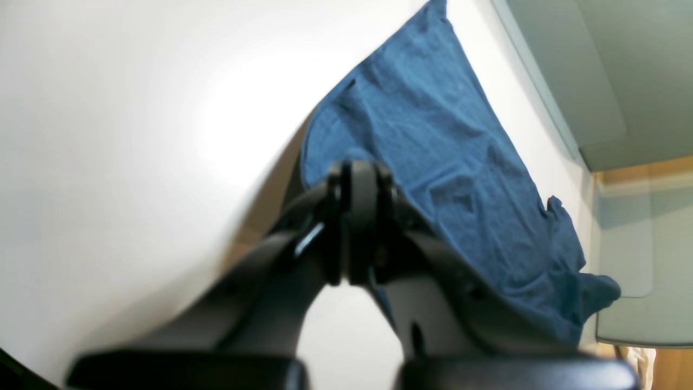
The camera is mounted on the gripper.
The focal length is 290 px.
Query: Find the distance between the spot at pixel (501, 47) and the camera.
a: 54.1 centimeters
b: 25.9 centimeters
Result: a
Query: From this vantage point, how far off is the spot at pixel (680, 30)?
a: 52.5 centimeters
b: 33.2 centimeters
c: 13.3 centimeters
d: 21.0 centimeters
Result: a
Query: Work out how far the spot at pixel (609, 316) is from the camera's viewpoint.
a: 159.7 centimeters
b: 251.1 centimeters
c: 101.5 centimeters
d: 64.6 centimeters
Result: d
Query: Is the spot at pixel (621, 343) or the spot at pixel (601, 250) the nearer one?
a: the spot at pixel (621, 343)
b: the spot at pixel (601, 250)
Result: a
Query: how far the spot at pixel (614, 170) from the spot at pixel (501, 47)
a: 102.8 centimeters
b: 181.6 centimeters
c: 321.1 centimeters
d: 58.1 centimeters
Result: d
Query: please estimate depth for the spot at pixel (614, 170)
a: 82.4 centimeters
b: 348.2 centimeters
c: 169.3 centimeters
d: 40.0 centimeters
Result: a
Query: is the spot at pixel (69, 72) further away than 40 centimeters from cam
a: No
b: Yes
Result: a
